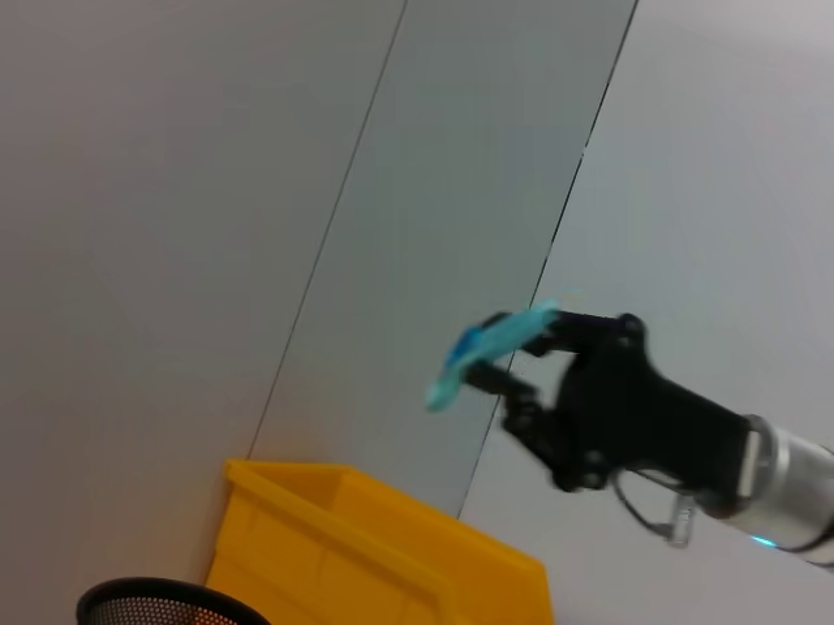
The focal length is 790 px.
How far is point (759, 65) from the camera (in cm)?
82.8
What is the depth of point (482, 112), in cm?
68.8
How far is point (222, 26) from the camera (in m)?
0.436
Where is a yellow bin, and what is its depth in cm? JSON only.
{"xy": [322, 546], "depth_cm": 48.4}
